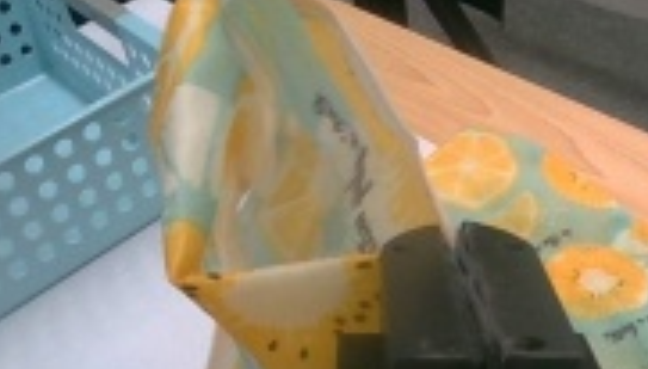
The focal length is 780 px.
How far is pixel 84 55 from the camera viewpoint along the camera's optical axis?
0.50 m

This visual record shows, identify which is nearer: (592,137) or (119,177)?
(119,177)

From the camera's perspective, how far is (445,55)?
20.78 inches

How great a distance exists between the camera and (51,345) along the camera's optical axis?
14.53 inches

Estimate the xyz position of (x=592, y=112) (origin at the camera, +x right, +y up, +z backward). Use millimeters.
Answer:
(160, 42, -457)

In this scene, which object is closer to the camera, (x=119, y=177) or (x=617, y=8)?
(x=119, y=177)

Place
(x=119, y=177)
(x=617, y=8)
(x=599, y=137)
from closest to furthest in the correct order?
(x=119, y=177) < (x=599, y=137) < (x=617, y=8)

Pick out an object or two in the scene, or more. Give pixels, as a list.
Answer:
- bag [288,155]

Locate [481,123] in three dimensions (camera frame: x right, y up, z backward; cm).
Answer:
(9.5, 3.6, -46.5)

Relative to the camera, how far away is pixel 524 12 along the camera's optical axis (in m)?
1.72

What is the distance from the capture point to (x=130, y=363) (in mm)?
352

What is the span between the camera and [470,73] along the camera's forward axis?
50.9 cm

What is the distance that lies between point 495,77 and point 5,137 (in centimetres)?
31.2

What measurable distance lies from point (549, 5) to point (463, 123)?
1.38 metres

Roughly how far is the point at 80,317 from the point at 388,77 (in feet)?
0.82

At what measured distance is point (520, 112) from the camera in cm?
46.9

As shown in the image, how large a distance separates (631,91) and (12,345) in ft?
4.39

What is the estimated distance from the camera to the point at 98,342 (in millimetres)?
366
